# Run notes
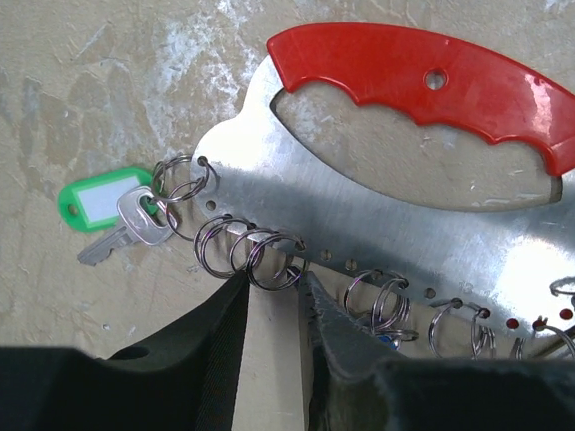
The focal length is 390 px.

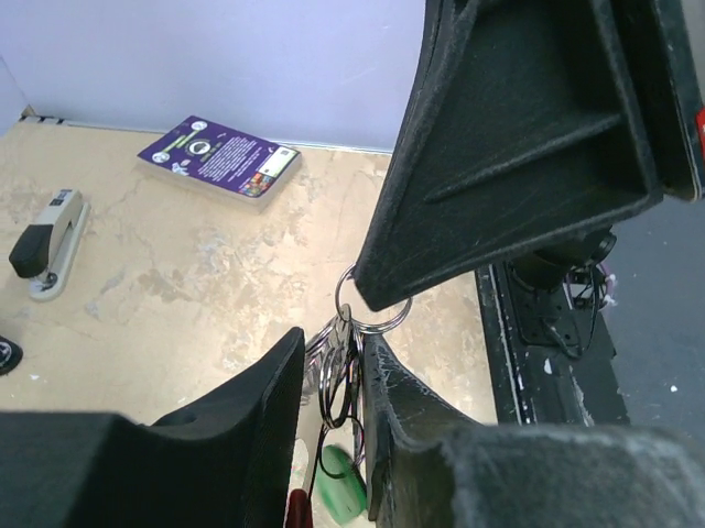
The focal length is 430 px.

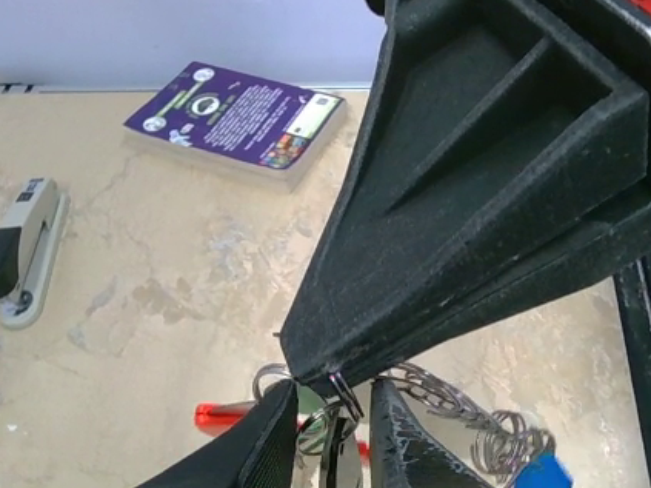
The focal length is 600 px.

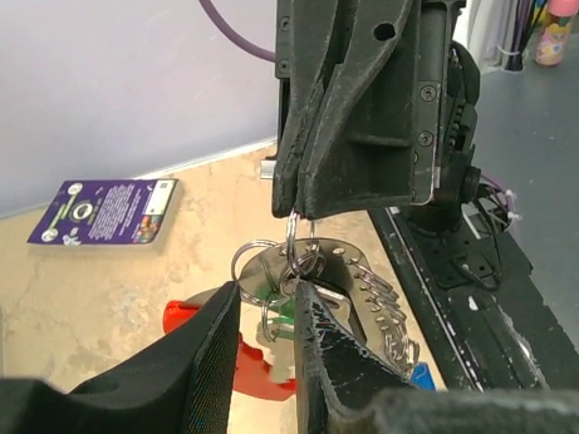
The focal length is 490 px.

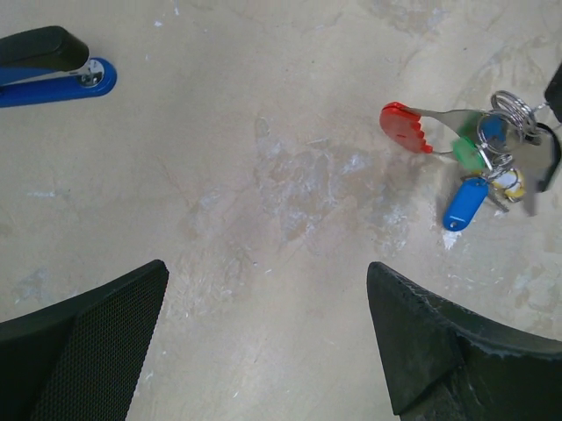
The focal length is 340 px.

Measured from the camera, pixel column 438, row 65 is 315 mm away.
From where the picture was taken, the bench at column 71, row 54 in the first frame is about 161 mm away.
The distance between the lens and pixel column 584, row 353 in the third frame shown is 451 mm.
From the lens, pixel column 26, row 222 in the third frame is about 550 mm away.
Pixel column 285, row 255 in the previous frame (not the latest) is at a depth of 176 mm.
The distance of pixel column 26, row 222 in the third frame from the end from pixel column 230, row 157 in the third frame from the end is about 190 mm.
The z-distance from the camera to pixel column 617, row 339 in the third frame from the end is 455 mm.
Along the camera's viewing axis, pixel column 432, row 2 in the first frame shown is 129 mm out.
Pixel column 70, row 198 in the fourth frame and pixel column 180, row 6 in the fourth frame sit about 333 mm from each other.
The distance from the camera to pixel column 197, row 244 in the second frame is 549 mm.
